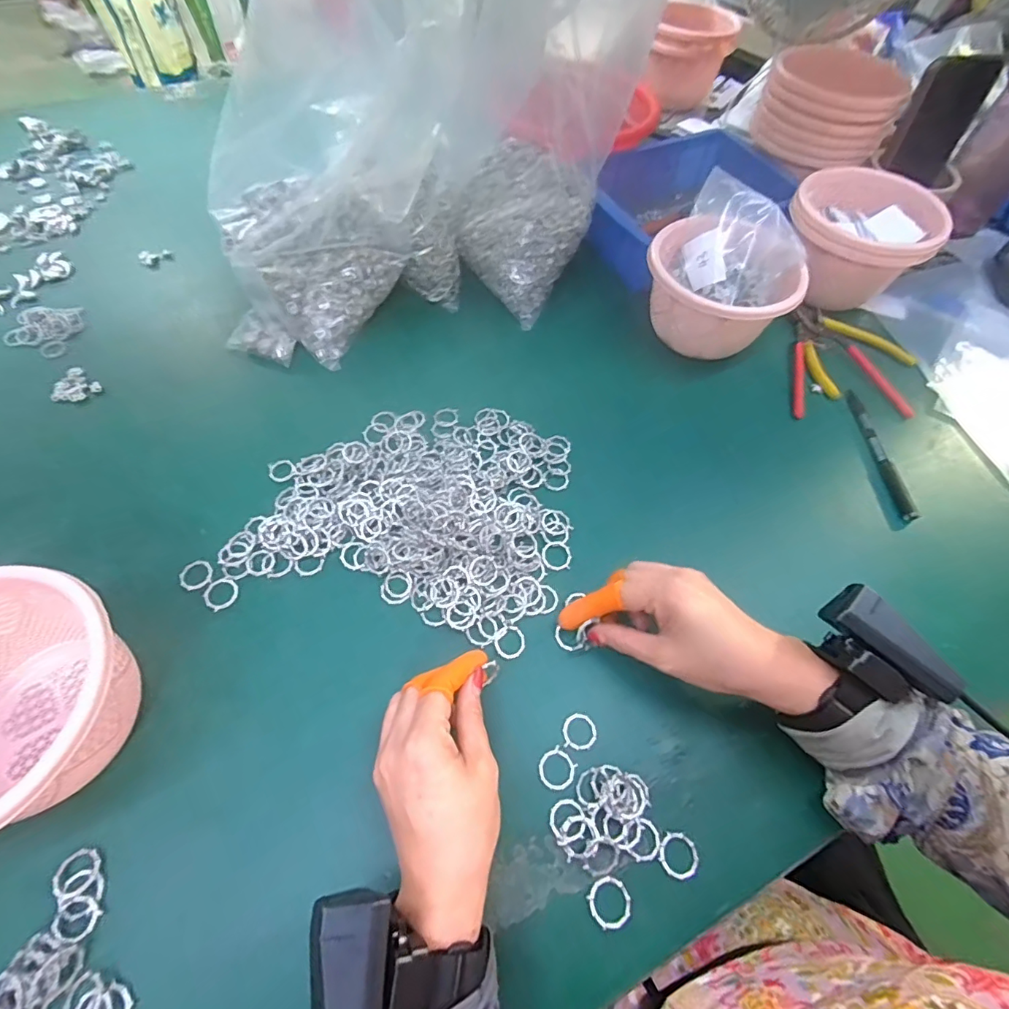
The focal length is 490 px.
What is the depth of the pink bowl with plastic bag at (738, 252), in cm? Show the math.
Edge pixels: (779, 206), (660, 341)
Real size parallel to the image plane: about 18.3 cm
Size in the image = sqrt((779 - 660)^2 + (341 - 206)^2) = 180 px
Distance from the camera = focal length * real size / size in the image = 490 * 18.3 / 180 = 49.8 cm
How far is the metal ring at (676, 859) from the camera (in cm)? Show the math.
Edge pixels: (679, 832), (679, 881)
Real size parallel to the image plane: about 3.0 cm
Size in the image = 881 - 832 = 49 px
Distance from the camera = focal length * real size / size in the image = 490 * 3.0 / 49 = 30.0 cm
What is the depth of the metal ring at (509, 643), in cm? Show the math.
Edge pixels: (509, 626), (509, 659)
Real size parallel to the image plane: about 2.5 cm
Size in the image = 659 - 626 = 33 px
Distance from the camera = focal length * real size / size in the image = 490 * 2.5 / 33 = 37.1 cm
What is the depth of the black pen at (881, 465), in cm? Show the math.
Edge pixels: (847, 391), (911, 521)
Real size parallel to the image plane: about 13.9 cm
Size in the image = sqrt((911 - 847)^2 + (521 - 391)^2) = 145 px
Distance from the camera = focal length * real size / size in the image = 490 * 13.9 / 145 = 47.0 cm
